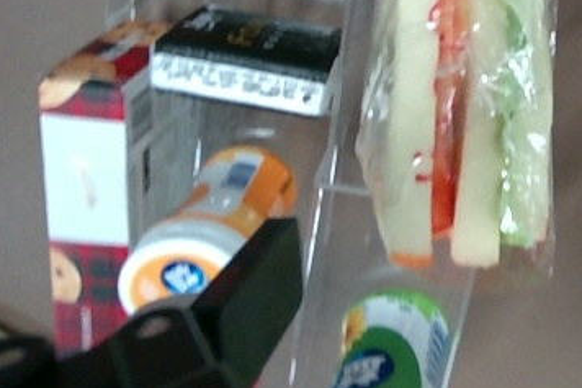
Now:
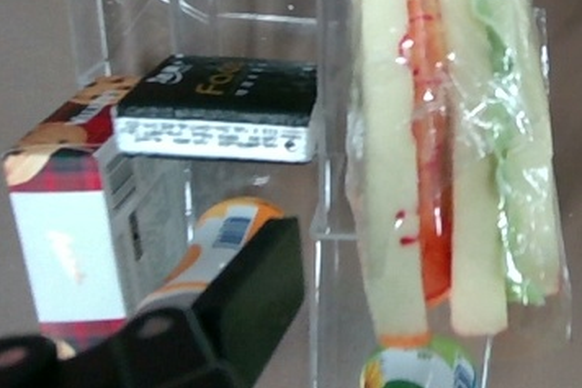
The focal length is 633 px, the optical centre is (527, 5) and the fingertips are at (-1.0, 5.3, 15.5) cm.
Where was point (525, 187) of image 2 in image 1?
[526, 147]
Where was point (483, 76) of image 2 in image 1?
[499, 47]
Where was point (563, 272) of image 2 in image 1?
[550, 225]
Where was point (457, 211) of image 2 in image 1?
[465, 160]
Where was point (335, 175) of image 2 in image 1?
[345, 132]
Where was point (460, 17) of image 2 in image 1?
out of view
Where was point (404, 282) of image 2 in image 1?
[416, 212]
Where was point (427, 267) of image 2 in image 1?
[435, 204]
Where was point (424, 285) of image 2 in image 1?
[431, 218]
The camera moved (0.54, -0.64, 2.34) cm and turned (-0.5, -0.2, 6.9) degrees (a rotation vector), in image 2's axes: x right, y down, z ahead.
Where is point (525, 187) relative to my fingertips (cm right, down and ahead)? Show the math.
Same point in image 1: (526, 147)
Lens distortion: small
Without the rotation = (526, 147) rotated by (0.5, 0.2, -6.9) degrees = (545, 140)
Parallax in y = 140 - 187 = -47 px
Pixels from centre = 140 - 5 = 135 px
Depth = (focal length * move down - pixels from centre * move ahead) / parallax = (633 * (-0.64) - 135 * 2.34) / (-47) = (-405.12 - 315.9) / (-47) = -721.02 / (-47) = 15.3 cm
Right of the camera = (x - centre x) * depth / focal length = (525 - 527) * 15.3 / 633 = 0.0 cm
Down from the camera = (y - centre y) * depth / focal length = (187 - 5) * 15.3 / 633 = 4.4 cm
Offset = (right, down, depth) - fingertips = (0.0, 4.4, 15.3) - (-1.0, 5.3, 15.5) = (1.0, -0.9, -0.2) cm
Between the fingers? yes
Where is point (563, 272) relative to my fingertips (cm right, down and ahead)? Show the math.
Same point in image 1: (550, 225)
Lens distortion: small
Without the rotation = (550, 225) rotated by (0.5, 0.2, -6.9) degrees = (578, 214)
Parallax in y = 214 - 272 = -58 px
Pixels from centre = 214 - 5 = 209 px
Depth = (focal length * move down - pixels from centre * move ahead) / parallax = (633 * (-0.64) - 209 * 2.34) / (-58) = (-405.12 - 489.06) / (-58) = -894.18 / (-58) = 15.4 cm
Right of the camera = (x - centre x) * depth / focal length = (563 - 527) * 15.4 / 633 = 0.9 cm
Down from the camera = (y - centre y) * depth / focal length = (272 - 5) * 15.4 / 633 = 6.5 cm
Offset = (right, down, depth) - fingertips = (0.9, 6.5, 15.4) - (-1.0, 5.3, 15.5) = (1.9, 1.2, -0.1) cm
Between the fingers? maybe
